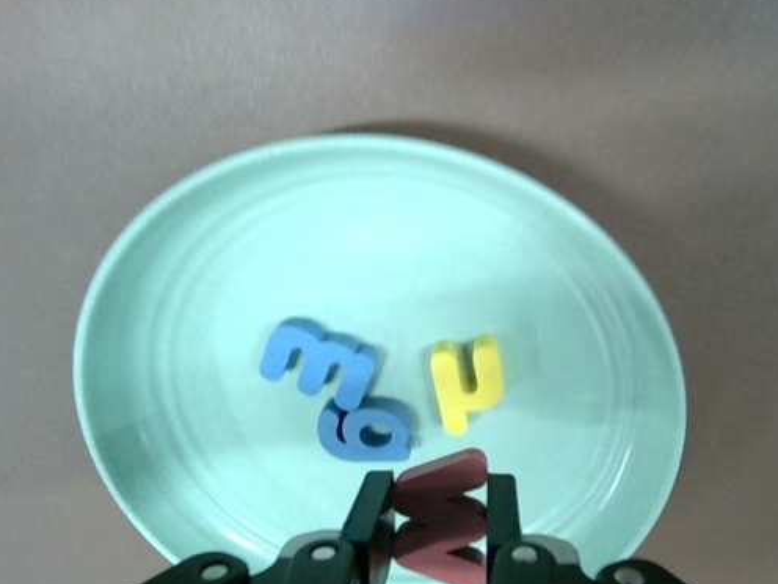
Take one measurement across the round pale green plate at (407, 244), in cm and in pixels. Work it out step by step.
True size ≈ 18.7 cm
Edge pixels: (76, 350), (678, 356)
Size in pixels = sqrt((678 - 76)^2 + (356 - 350)^2) = 602 px
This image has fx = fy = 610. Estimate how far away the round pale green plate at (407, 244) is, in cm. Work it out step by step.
Depth = focal length * true size / size in pixels = 610 * 18.7 / 602 = 18.9 cm
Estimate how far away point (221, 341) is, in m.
0.21
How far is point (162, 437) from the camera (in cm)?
22.2
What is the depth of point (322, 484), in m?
0.24
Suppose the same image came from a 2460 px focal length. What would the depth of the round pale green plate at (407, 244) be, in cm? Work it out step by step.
Depth = focal length * true size / size in pixels = 2460 * 18.7 / 602 = 76.4 cm
